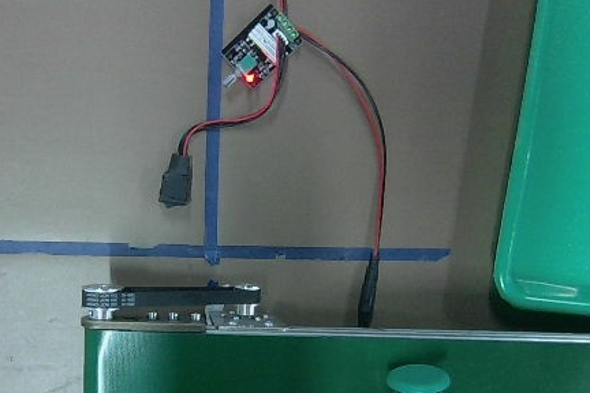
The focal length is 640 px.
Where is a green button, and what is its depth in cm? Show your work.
Position in the image: (409, 380)
Opposite edges: (387, 380), (450, 380)
Size in pixels = 450 - 387 = 63 px
Actual size ≈ 3.9 cm
Distance from the camera = focal length * actual size / size in pixels = 640 * 3.9 / 63 = 39.6 cm
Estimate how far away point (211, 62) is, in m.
0.456
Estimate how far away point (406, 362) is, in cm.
41.6
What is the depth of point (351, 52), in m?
0.460
